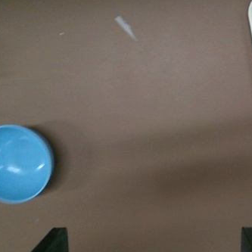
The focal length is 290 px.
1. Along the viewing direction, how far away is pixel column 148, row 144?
Approx. 21.3 inches
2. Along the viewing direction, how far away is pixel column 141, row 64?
Approx. 20.7 inches
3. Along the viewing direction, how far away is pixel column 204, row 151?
Approx. 20.6 inches
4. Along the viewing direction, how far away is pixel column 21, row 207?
Approx. 23.6 inches
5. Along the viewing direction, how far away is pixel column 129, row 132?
Approx. 21.4 inches
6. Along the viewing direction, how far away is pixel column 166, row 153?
Approx. 21.1 inches
